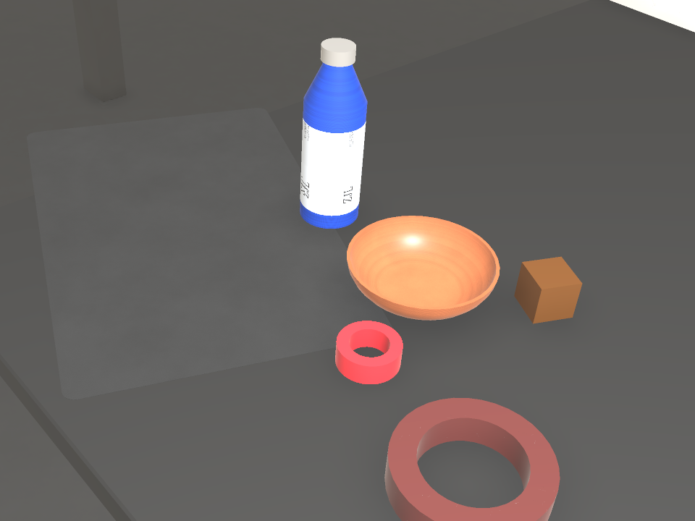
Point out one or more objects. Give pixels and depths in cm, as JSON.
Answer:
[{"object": "bottle", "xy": [333, 139], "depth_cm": 76.6}]

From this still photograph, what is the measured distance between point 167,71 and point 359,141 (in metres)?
2.018

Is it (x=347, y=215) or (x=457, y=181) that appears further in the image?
(x=457, y=181)

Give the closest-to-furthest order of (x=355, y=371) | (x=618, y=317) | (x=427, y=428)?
(x=427, y=428), (x=355, y=371), (x=618, y=317)

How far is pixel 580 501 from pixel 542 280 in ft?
0.642

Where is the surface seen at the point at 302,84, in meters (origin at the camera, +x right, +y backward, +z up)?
(-0.135, -2.652, 0.535)

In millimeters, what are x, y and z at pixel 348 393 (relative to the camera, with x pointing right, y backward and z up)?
(1, -657, -100)

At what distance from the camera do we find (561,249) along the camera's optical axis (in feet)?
2.696

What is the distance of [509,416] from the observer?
616mm

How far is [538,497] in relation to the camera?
562mm

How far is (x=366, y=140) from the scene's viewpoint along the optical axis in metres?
0.963

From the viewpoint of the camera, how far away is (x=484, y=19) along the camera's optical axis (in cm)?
314.9

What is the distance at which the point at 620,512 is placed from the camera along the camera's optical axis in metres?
0.585

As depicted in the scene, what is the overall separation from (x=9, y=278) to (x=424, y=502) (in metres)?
0.407

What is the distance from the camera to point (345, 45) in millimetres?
742

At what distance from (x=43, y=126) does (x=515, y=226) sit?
6.015ft

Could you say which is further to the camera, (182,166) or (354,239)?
(182,166)

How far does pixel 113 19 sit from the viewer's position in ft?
7.784
